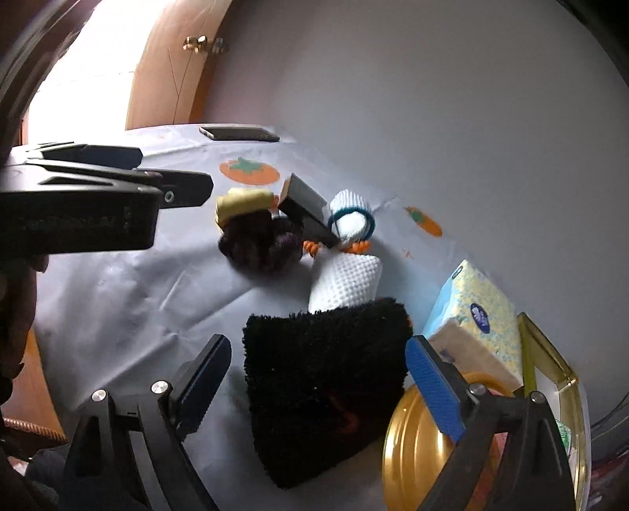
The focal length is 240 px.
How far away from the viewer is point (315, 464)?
0.086 m

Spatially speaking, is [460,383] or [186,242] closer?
[460,383]

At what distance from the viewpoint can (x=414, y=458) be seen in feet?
0.233

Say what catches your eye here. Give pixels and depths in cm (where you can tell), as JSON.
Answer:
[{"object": "tissue box", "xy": [478, 318], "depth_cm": 15.1}, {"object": "black fluffy cloth", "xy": [324, 387], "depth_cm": 9.9}, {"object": "round gold tin", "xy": [417, 444], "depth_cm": 7.6}, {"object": "gold-rimmed tray", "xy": [550, 366]}]

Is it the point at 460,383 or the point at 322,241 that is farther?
the point at 322,241

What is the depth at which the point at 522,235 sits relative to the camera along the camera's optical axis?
36.3cm

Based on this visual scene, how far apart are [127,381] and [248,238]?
0.393 feet

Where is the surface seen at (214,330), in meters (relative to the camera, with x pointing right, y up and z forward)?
(-0.059, -0.034, 0.128)

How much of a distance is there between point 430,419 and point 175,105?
1008mm

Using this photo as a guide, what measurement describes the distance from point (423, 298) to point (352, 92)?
493 millimetres

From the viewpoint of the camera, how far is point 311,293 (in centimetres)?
17.1

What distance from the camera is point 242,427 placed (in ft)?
0.314

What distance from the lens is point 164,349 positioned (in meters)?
0.106

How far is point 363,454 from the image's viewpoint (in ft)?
0.342

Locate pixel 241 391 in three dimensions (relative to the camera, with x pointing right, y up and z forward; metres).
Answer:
(-0.039, -0.062, 0.109)

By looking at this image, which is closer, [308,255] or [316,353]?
[316,353]

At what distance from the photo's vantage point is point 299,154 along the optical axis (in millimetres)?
430

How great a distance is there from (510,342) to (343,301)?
150 mm
